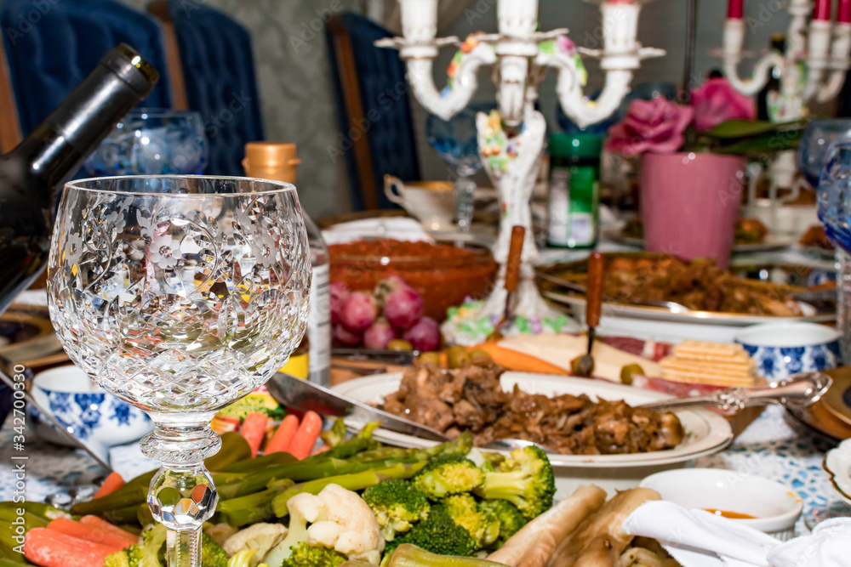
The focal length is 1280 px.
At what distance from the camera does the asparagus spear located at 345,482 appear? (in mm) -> Its depth is about 841 mm.
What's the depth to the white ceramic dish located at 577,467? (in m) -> It's about 0.909 m away.
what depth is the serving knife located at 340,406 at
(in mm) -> About 964 mm.
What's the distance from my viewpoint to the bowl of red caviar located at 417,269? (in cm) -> It's roughly 129.8 cm from the lens.
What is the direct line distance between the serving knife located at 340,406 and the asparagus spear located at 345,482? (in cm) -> 13.0 cm
